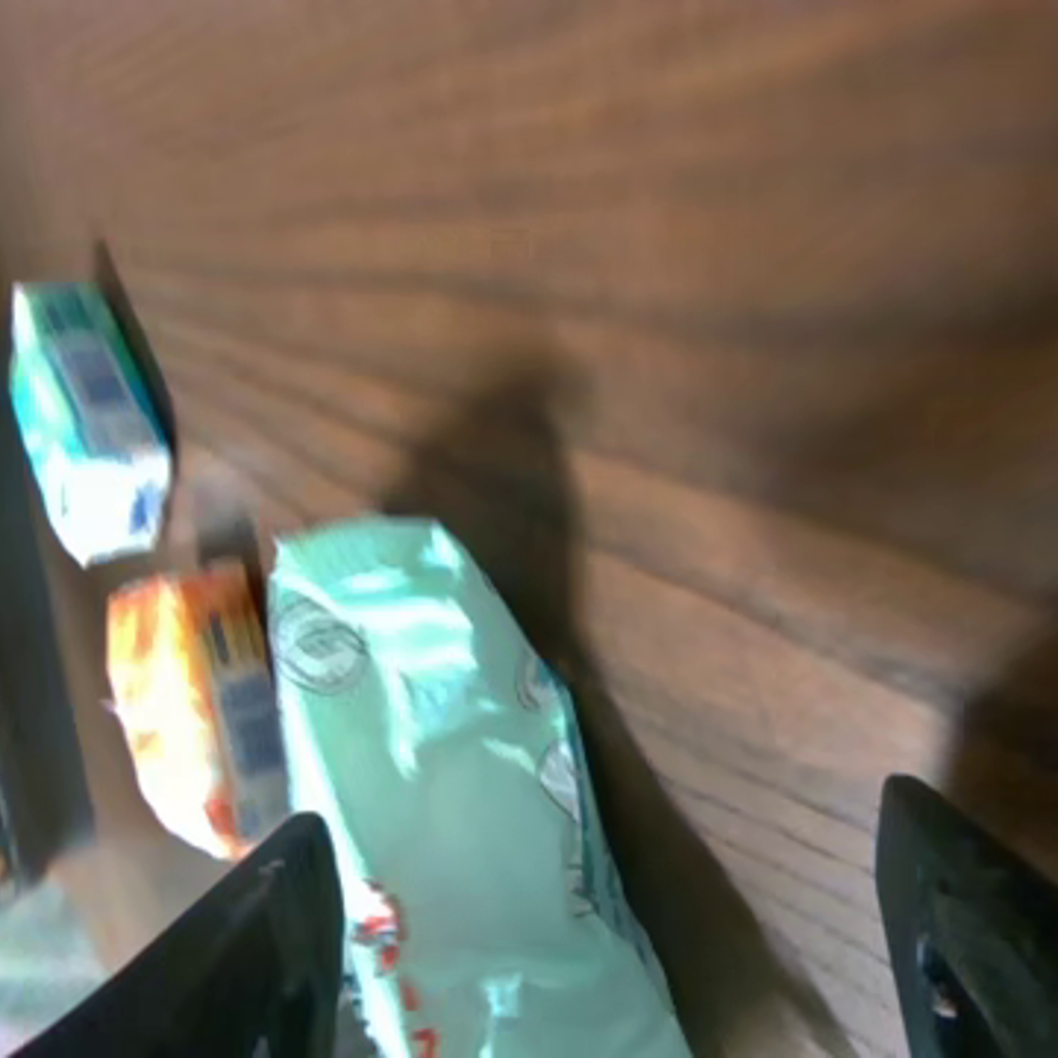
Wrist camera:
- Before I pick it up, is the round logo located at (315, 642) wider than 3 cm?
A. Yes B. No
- B
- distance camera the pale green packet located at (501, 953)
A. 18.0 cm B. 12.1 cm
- B
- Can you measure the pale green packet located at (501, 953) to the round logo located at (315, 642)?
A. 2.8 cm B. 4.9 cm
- B
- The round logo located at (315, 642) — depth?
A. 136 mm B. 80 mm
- A
